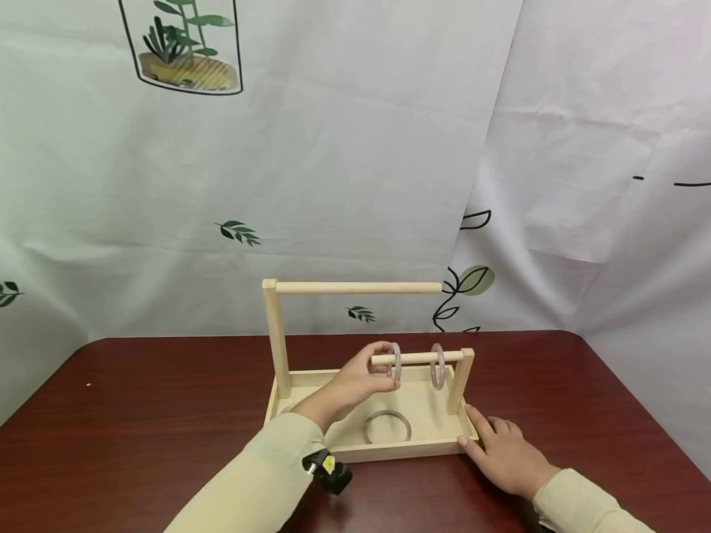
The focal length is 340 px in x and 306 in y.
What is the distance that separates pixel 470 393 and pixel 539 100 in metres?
0.540

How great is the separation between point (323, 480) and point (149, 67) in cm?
55.0

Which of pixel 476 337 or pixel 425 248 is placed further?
pixel 476 337

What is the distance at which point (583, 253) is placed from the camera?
0.563 meters

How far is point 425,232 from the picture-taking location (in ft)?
1.874

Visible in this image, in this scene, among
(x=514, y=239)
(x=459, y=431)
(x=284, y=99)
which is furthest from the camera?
(x=514, y=239)

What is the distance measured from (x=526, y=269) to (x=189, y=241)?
0.598m

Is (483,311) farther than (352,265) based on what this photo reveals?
Yes

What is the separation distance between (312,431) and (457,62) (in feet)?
1.712

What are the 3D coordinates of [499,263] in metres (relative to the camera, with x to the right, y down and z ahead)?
(0.281, -0.007, 0.639)

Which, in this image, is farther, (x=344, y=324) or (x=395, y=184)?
(x=344, y=324)

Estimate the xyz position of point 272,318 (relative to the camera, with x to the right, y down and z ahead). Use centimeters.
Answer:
(-11.0, 7.7, 47.5)

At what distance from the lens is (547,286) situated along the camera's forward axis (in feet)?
2.124

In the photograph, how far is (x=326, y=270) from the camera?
617 millimetres

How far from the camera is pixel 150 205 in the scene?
53.1cm

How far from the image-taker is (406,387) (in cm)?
58.2

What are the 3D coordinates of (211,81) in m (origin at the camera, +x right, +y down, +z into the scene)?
(-0.169, -0.243, 0.431)

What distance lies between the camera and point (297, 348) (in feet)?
2.512

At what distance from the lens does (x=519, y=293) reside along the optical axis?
2.198ft

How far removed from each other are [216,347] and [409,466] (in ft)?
1.383

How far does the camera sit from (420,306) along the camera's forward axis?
0.684m

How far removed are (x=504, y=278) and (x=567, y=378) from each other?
0.240 m

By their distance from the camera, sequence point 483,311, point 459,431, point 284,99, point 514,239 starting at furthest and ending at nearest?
point 483,311, point 514,239, point 459,431, point 284,99
